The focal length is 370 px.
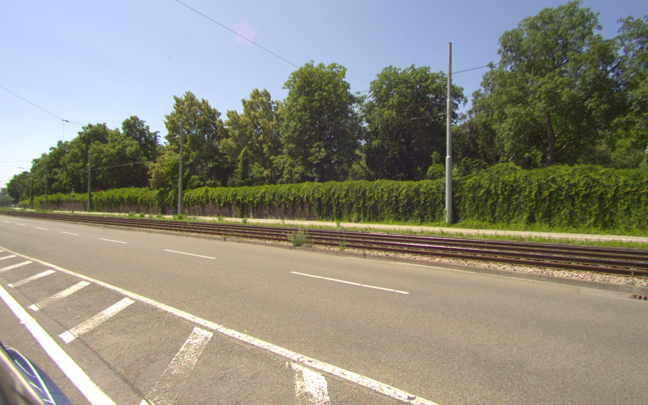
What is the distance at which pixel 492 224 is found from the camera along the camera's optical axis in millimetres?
19573

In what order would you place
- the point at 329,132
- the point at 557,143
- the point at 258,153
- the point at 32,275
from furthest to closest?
the point at 258,153
the point at 329,132
the point at 557,143
the point at 32,275

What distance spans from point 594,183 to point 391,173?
17.2m

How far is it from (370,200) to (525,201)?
31.3 feet

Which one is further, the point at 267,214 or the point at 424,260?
the point at 267,214

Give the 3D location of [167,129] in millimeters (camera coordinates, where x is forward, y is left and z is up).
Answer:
(46348, 19733, 9012)

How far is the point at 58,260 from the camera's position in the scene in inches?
388

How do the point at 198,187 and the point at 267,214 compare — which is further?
the point at 198,187

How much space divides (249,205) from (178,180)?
544 inches

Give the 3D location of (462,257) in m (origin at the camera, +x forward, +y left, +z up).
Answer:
(10.24, -3.88, -1.50)

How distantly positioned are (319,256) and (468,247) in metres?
5.76

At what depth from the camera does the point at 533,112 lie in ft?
75.2

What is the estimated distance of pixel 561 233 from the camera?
16.8m

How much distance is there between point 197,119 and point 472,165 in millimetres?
33407

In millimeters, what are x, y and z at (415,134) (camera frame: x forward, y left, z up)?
(31172, -7909, 5683)

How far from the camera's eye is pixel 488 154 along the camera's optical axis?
132 feet

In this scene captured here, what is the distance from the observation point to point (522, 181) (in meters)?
18.8

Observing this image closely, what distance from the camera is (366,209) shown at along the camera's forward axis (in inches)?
994

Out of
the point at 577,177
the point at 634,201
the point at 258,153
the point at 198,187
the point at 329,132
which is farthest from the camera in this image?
the point at 258,153

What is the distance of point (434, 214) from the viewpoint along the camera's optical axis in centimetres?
2194

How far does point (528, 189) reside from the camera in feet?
60.7

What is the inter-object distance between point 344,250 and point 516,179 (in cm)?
1249

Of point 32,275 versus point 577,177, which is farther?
point 577,177
